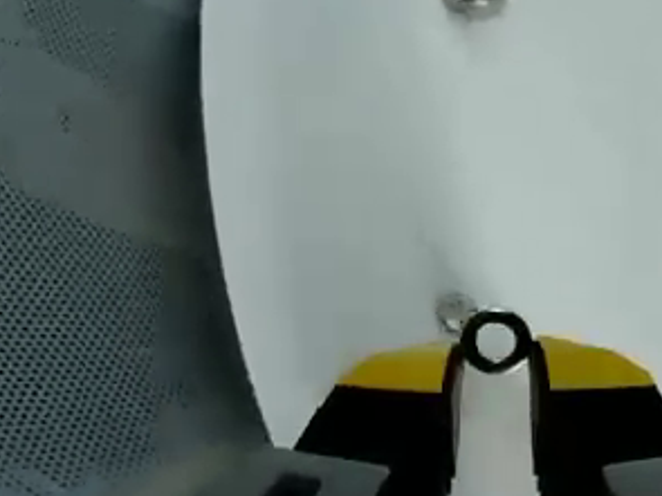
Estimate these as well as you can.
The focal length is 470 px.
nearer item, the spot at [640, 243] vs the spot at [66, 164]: The spot at [640, 243].
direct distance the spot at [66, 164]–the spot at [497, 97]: 226 millimetres.
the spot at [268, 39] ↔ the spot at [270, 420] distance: 204 millimetres.
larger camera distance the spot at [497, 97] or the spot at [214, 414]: The spot at [214, 414].
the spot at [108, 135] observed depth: 242 millimetres.
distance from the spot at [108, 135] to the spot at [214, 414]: 159 millimetres.
